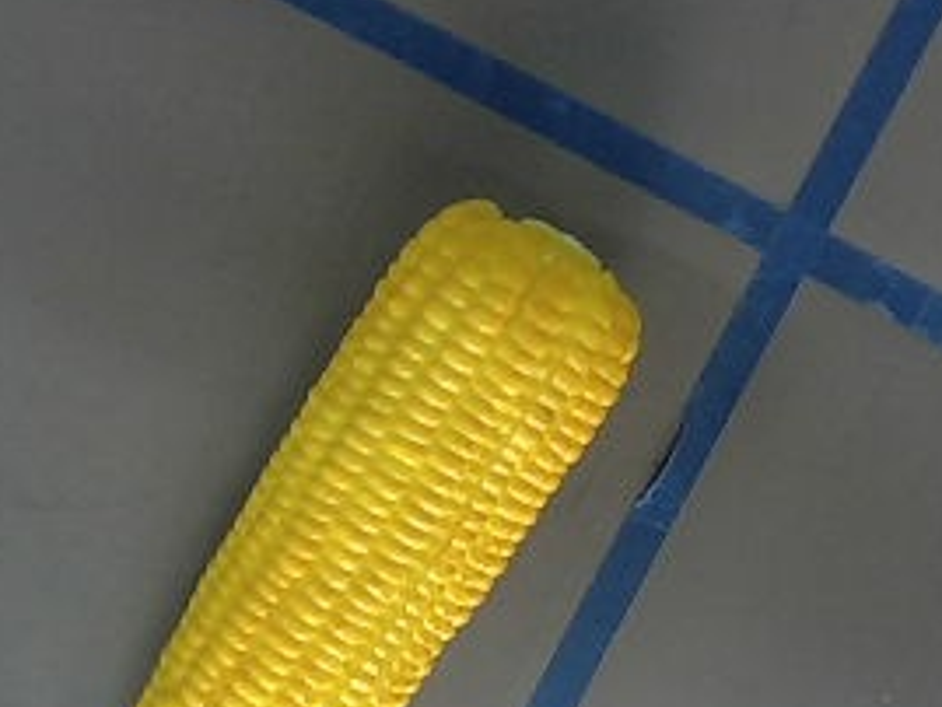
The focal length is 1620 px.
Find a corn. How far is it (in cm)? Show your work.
Position in the image: (481, 362)
Edges: (219, 553), (419, 681)
Apparent size = √((419 - 219)² + (681 - 553)²) = 237 px
Actual size ≈ 4.6 cm
Depth = focal length × actual size / apparent size = 1620 × 4.6 / 237 = 31.4 cm
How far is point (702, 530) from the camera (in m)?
0.348
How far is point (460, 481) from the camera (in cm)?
30.1
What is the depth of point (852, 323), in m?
0.342
